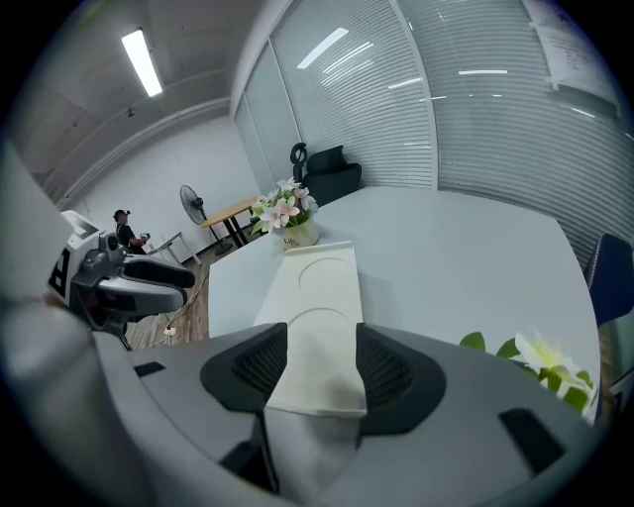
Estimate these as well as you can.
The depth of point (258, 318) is 18 centimeters.
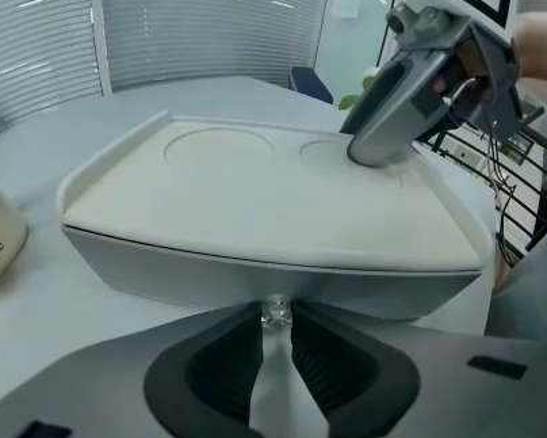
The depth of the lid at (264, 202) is 12 centimeters.
